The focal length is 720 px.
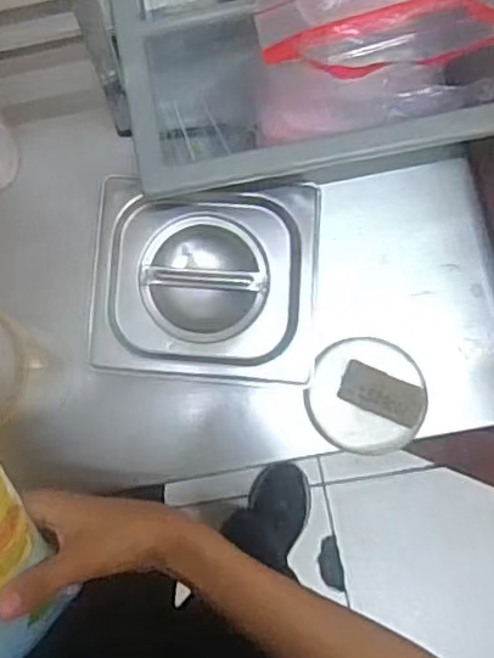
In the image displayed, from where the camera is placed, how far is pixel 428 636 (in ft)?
4.884

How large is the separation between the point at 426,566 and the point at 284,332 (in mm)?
1048

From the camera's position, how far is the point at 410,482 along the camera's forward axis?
1451mm

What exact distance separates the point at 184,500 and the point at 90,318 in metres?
0.840

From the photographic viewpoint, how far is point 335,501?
142.1cm

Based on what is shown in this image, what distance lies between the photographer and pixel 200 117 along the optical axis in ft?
1.906

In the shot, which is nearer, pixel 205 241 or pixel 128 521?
pixel 128 521

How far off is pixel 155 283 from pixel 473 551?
1.094 m

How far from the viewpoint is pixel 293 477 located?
140.7 cm

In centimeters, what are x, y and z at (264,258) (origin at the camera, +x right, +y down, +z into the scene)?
(1.2, -5.8, 58.5)

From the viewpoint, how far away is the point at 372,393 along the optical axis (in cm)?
58.2

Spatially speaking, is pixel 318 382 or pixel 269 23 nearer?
pixel 269 23

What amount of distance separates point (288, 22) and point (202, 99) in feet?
0.431

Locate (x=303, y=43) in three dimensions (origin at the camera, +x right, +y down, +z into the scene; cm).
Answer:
(3.5, -18.6, 46.2)

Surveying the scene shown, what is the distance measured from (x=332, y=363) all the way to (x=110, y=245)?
19.9cm

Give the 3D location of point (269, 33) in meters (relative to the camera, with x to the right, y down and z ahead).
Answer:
(0.014, -0.195, 0.464)

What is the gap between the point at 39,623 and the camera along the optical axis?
41.1 centimetres

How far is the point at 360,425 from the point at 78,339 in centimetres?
23.1

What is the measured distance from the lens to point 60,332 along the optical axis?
590 millimetres

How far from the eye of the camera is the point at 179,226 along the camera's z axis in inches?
23.04

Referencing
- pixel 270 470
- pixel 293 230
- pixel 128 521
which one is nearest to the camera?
pixel 128 521

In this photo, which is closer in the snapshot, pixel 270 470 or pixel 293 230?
pixel 293 230

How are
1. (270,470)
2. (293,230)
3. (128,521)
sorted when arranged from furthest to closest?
(270,470)
(293,230)
(128,521)
